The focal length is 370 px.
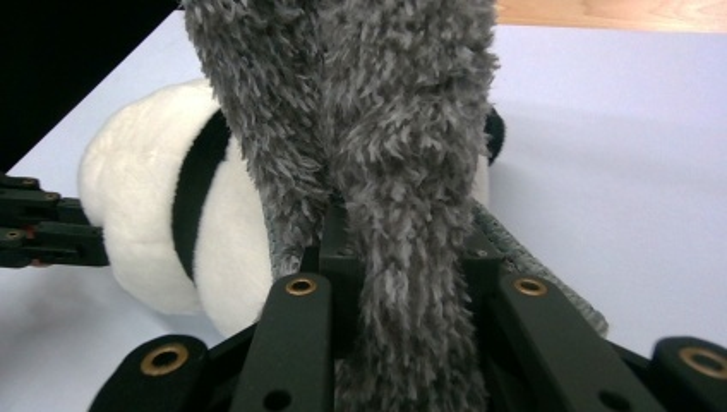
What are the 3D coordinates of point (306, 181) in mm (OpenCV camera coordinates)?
(-14, -6, 95)

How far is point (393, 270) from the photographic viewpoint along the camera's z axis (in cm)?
7.2

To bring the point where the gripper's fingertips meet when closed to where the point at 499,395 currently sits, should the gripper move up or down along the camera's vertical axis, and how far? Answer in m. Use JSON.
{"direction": "down", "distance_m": 0.027}

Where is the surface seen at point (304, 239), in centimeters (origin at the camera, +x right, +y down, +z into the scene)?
(-1.6, 0.9, 10.0)

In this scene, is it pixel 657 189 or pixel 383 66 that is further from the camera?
pixel 657 189

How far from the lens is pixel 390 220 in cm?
7.3

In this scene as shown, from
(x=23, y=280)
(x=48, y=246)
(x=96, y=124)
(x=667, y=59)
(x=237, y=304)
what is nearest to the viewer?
(x=237, y=304)

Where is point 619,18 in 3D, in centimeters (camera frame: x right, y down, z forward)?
(20.6, -15.0, 29.6)

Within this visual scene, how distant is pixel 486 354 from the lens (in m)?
0.073

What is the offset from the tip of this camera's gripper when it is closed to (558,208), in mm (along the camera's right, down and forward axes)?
(103, -5, 100)

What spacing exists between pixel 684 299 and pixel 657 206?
0.050 metres

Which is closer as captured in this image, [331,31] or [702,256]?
[331,31]

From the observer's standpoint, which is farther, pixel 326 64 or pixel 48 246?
pixel 48 246

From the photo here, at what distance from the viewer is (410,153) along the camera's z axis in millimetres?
71

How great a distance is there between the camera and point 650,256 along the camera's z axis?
18.5 cm

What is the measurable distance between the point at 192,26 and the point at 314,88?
31mm

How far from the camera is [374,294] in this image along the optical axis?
74mm

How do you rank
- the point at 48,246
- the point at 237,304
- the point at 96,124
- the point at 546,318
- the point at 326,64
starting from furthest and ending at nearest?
1. the point at 96,124
2. the point at 48,246
3. the point at 237,304
4. the point at 326,64
5. the point at 546,318

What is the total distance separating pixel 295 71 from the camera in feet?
0.295

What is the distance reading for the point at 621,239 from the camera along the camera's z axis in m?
0.193

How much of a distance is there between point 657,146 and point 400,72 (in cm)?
21.6

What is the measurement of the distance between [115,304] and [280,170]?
262 mm

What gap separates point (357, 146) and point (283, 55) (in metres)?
0.032

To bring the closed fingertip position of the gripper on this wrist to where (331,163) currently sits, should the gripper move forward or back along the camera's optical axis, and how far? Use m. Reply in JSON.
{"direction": "back", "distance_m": 0.021}

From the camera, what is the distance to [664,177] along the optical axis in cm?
20.3

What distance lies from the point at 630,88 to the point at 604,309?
0.495 feet

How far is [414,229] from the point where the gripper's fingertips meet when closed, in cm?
4.1
